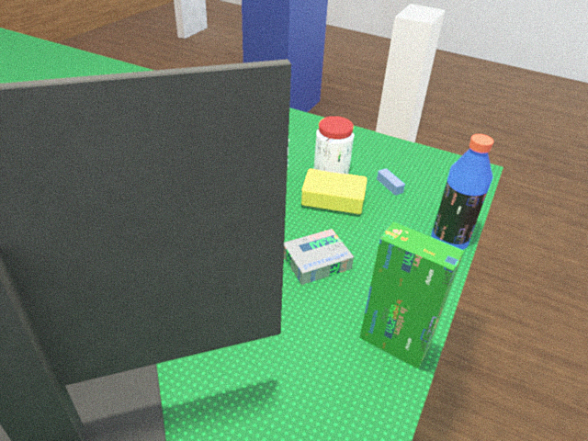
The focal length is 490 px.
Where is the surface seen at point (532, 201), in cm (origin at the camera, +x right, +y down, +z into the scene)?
(114.6, -9.1, 234.1)

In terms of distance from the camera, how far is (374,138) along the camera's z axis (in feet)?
3.497

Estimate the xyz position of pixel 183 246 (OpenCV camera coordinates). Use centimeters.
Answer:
(-9.5, 2.3, 41.9)

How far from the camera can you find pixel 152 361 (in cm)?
50.2

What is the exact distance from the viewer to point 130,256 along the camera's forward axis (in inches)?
16.05

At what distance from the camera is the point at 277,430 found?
1.806 feet

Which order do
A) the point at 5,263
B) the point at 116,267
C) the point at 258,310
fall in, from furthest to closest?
the point at 258,310
the point at 116,267
the point at 5,263

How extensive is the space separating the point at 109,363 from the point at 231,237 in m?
0.187

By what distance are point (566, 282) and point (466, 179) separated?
150.5 cm

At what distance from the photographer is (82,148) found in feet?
1.100

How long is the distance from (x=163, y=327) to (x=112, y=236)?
0.126 meters

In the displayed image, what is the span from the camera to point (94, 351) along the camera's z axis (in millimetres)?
465

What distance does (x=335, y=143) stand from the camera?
870 millimetres

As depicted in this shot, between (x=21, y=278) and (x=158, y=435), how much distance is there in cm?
24.6

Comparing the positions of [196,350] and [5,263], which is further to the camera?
[196,350]

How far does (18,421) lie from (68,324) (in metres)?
0.111

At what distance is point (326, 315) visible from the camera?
680 millimetres

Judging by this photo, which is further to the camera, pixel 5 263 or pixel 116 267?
pixel 116 267

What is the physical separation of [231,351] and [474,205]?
16.34 inches

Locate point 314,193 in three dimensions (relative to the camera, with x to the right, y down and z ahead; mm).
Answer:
(36, -47, 838)

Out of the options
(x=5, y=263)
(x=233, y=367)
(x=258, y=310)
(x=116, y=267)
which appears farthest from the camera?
(x=233, y=367)

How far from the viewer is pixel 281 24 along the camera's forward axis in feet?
7.837
